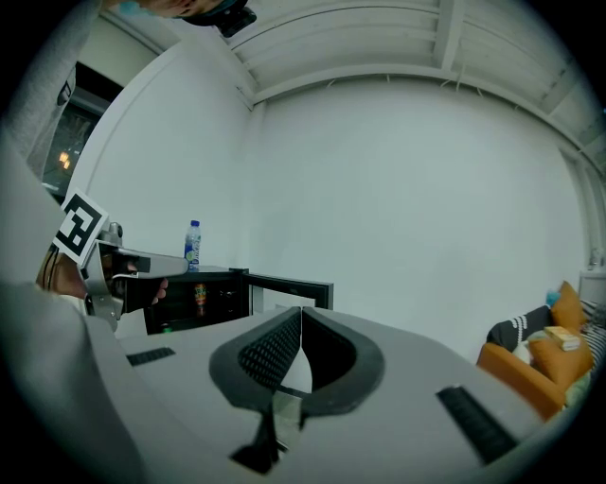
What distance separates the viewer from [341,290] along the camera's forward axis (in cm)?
77.0

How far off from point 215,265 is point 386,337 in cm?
106.6

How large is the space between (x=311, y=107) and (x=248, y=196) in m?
1.002

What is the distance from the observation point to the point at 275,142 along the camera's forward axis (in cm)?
109.2

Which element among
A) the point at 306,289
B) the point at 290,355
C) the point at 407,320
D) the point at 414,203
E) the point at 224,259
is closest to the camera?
the point at 290,355

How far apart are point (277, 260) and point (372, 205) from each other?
0.679 m

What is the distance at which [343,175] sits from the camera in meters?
0.856

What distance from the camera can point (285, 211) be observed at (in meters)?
0.960

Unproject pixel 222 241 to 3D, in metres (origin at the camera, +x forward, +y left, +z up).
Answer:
(0.958, 0.599, -0.023)

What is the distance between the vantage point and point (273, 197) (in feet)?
3.316

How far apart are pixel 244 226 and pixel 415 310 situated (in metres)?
1.211

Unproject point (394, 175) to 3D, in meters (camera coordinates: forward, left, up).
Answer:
(0.747, -0.542, 0.382)

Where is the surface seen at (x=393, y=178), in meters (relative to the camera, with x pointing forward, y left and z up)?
(0.747, -0.533, 0.362)

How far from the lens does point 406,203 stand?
70.5 centimetres

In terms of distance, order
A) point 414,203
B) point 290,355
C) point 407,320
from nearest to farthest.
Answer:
point 290,355
point 407,320
point 414,203

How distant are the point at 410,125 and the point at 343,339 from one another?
1.334 m

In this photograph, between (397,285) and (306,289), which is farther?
(397,285)

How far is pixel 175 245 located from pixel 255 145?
103.9 centimetres

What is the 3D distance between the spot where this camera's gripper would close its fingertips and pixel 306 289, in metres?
0.268

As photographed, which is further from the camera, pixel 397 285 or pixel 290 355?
pixel 397 285

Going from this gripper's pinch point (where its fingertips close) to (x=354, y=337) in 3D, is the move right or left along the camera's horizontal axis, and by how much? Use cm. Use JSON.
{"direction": "right", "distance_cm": 3.3}

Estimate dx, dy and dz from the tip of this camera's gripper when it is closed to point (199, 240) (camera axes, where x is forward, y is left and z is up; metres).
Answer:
(0.440, 0.453, 0.043)

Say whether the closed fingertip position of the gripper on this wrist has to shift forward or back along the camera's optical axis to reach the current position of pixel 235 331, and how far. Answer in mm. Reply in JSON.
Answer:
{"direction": "back", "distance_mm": 39}

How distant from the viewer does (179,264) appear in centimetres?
14.5

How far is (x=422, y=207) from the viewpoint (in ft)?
2.194

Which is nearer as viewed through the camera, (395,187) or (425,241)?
(425,241)

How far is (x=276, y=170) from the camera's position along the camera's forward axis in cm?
103.9
